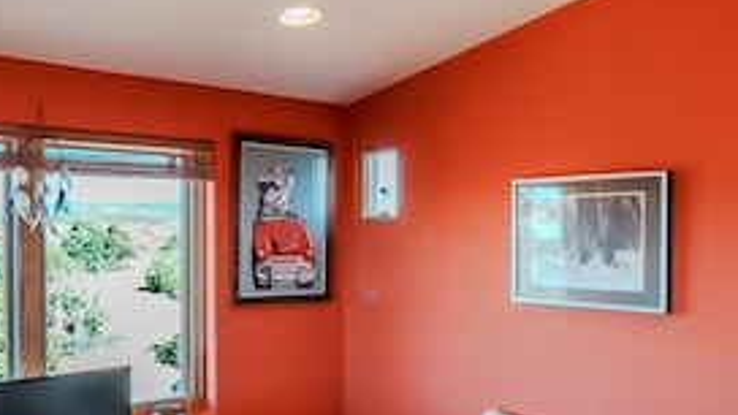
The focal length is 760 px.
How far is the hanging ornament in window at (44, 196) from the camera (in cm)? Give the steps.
Edges: (40, 147), (40, 230)
Actual size ≈ 33.4 cm
Apparent size = 230 - 147 = 83 px
Depth = focal length × actual size / apparent size = 760 × 33.4 / 83 = 305.8 cm
